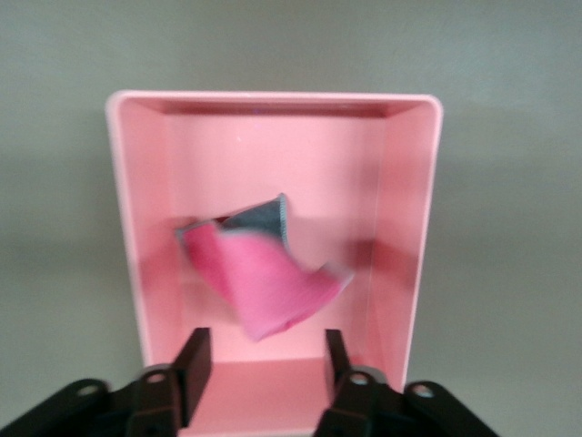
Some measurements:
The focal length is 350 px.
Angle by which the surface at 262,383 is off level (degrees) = 88
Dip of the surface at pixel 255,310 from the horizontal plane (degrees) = 13
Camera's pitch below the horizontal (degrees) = 72
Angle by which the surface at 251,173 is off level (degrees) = 0
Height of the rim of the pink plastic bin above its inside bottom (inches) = 3.8
